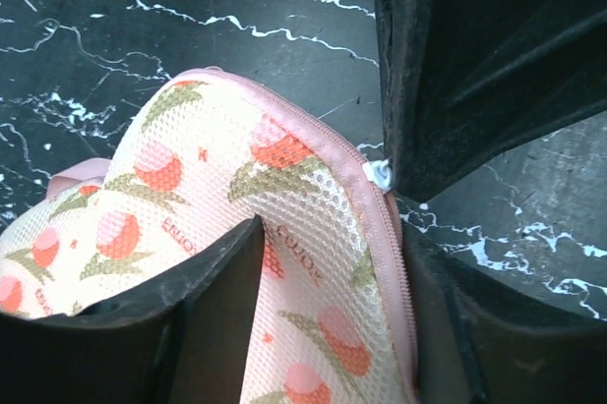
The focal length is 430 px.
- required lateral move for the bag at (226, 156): Left.
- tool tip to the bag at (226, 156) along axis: 1.8 centimetres.
